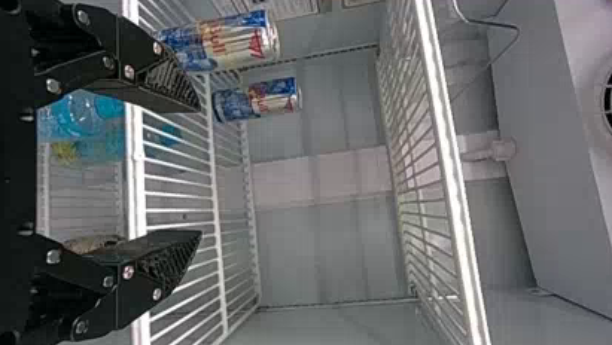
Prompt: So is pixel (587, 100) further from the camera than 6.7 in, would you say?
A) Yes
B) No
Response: A)

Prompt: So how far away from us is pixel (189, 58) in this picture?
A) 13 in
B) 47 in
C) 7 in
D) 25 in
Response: A)

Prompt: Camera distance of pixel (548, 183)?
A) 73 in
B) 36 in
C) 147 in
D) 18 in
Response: D)

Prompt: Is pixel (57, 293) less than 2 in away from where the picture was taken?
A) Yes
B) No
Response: B)

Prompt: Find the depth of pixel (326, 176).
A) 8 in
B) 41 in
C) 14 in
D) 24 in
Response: D)

